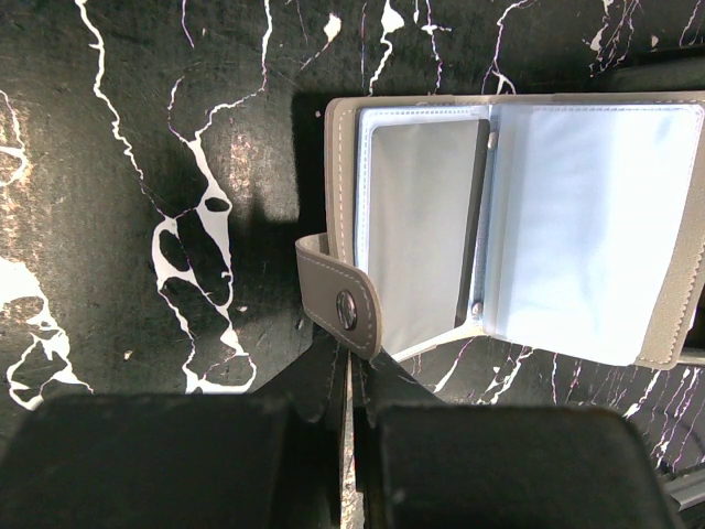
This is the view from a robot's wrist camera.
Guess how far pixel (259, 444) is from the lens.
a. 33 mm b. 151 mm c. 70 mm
a
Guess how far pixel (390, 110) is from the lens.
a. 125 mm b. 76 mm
a
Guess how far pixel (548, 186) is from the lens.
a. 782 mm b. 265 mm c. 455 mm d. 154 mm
d
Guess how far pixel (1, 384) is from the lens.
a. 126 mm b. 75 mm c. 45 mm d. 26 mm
a
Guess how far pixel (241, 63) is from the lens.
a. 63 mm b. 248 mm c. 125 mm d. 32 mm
c
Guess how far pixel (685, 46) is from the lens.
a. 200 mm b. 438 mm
a
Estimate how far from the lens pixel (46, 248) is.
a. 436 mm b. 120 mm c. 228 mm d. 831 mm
b
